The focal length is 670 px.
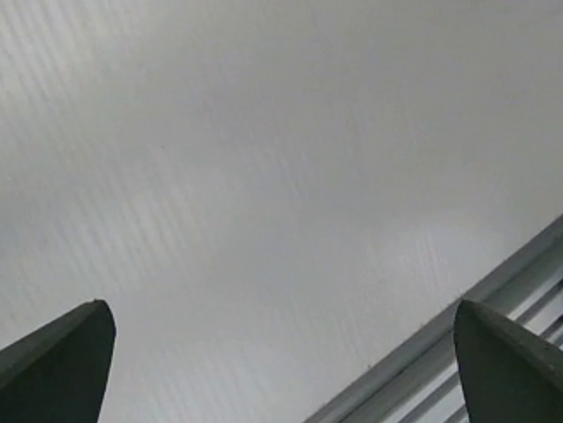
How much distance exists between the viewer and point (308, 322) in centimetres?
35.7

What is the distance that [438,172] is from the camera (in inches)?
15.50

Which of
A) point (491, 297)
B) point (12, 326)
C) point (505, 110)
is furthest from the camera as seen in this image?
point (491, 297)

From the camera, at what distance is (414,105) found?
371 mm

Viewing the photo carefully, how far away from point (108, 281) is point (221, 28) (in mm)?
119

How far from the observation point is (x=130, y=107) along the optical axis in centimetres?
27.5

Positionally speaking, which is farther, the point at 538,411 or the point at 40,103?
the point at 40,103

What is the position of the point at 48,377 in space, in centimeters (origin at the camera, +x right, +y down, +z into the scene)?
(-4.0, 2.8, 11.0)

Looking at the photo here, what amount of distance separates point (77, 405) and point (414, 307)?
1.010 ft

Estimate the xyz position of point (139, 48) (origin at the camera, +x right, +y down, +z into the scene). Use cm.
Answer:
(-5.9, -6.5, 27.2)

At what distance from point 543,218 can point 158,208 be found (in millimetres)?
296

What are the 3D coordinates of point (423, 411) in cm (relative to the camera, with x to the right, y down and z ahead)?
(9.0, 13.2, 43.2)

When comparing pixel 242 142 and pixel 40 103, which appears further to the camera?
pixel 242 142

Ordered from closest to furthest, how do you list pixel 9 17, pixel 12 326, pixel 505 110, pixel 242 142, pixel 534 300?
pixel 9 17, pixel 12 326, pixel 242 142, pixel 505 110, pixel 534 300

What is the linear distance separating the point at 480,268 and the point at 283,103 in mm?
196

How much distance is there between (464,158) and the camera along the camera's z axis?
40.5 centimetres

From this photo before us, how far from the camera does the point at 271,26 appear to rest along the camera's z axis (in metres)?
0.31

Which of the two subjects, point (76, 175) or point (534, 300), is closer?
point (76, 175)

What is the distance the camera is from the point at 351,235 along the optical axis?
1.186 feet

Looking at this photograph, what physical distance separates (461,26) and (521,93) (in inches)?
2.86

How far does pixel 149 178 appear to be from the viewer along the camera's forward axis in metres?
0.29

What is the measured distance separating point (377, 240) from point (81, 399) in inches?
10.42

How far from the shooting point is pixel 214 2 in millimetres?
288
